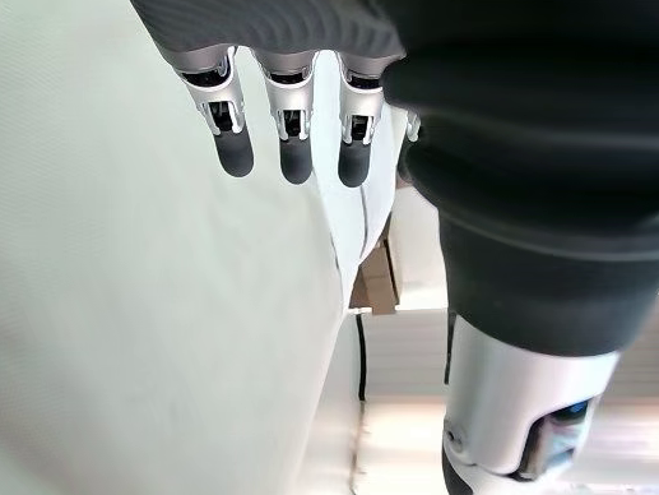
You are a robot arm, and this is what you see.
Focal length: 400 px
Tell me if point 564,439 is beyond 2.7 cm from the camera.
Yes.
